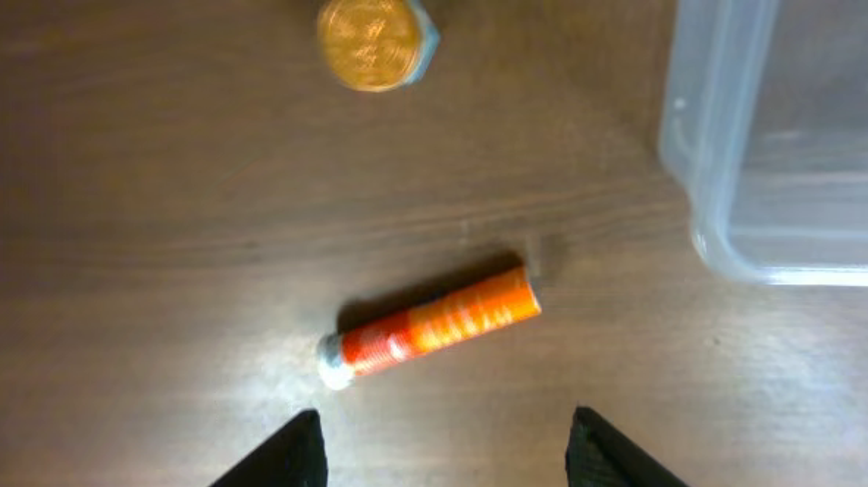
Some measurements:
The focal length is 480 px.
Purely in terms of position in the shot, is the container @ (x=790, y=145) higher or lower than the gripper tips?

higher

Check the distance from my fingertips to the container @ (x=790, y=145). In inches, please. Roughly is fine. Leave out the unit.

9

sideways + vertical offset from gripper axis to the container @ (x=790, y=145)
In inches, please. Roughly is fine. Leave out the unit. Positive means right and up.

7, 1

